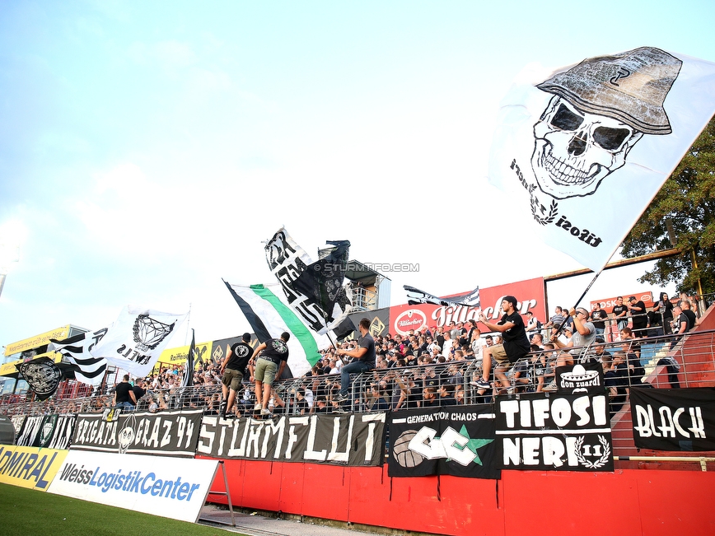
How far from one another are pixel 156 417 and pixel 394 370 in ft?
27.8

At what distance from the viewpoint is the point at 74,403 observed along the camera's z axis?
21.7 m

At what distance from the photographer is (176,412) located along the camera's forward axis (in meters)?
14.5

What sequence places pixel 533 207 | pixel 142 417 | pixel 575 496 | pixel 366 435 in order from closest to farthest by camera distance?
pixel 575 496, pixel 533 207, pixel 366 435, pixel 142 417

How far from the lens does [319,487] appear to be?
10.4m

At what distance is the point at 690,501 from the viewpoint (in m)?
6.10

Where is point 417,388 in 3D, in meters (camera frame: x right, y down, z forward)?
(1.20, 2.41, 9.89)

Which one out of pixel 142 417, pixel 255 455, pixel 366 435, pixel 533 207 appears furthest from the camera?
pixel 142 417

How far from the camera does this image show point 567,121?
839 centimetres

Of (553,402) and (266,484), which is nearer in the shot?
(553,402)

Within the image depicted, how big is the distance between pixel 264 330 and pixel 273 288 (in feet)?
3.84

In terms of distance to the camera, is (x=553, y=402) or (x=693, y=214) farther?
(x=693, y=214)

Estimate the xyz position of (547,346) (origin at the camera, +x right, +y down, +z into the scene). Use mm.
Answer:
(3701, 1529, 9575)

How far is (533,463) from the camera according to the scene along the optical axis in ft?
24.8

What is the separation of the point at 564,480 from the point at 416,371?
12.6 ft

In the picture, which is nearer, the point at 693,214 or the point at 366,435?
the point at 366,435

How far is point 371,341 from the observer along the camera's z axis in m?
10.8

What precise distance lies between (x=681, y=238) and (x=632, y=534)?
14.4 m

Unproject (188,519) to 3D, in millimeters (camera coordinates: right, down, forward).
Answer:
(-3093, 4613, 9117)

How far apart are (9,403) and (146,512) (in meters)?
20.0

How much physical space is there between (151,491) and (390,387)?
5.38m

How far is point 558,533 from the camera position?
7000mm

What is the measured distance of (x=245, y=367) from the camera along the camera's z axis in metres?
13.2
